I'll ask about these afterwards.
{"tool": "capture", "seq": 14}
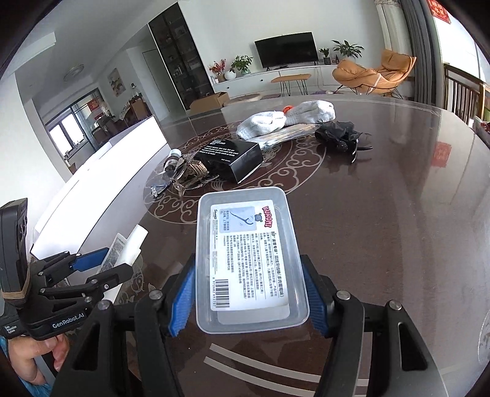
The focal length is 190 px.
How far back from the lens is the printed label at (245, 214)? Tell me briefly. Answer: Maybe 116 millimeters.
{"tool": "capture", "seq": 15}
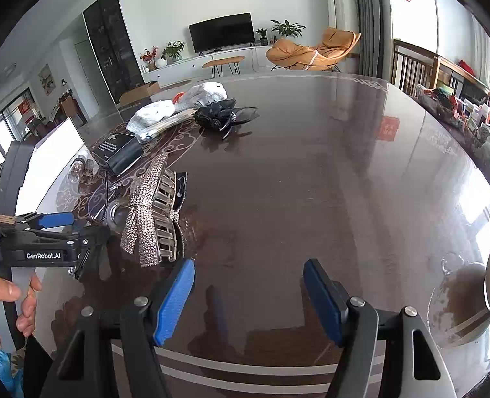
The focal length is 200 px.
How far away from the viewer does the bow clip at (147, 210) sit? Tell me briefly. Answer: About 121 millimeters.
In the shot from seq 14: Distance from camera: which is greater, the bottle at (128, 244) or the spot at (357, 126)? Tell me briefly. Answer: The spot at (357, 126), by depth.
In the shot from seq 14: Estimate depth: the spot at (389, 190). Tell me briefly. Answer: 170 millimeters.
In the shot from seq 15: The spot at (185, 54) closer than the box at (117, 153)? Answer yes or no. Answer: no
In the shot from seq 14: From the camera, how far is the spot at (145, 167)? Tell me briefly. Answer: Approximately 437 millimeters.
